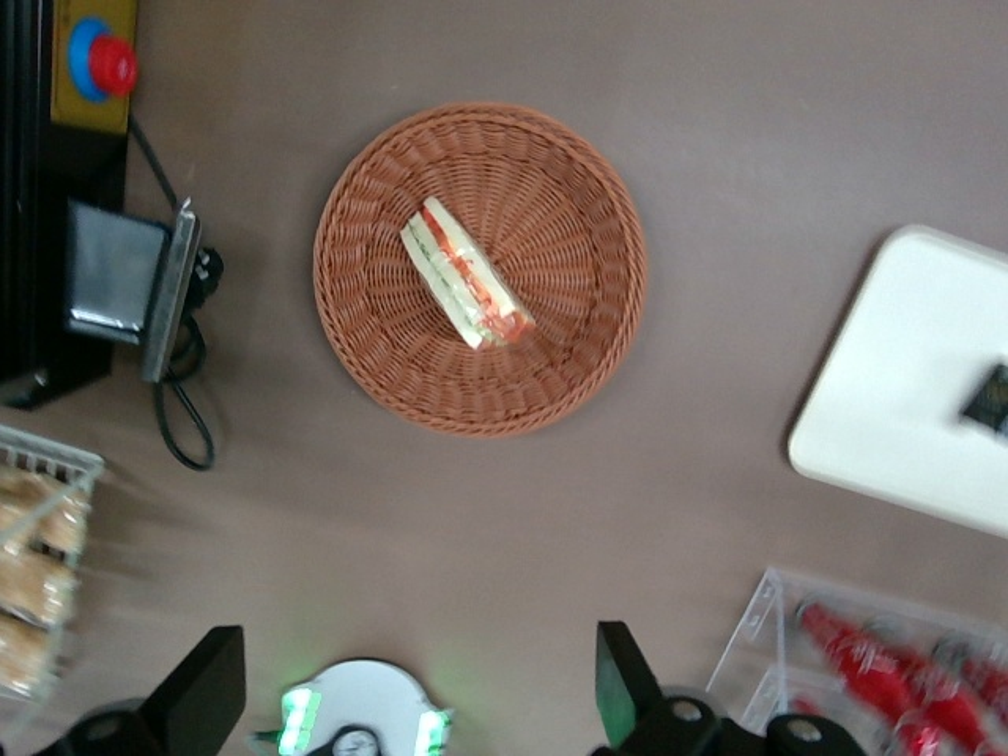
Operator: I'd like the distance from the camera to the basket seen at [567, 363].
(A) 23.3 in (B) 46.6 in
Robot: A
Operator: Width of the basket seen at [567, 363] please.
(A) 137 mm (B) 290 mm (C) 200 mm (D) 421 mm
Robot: B
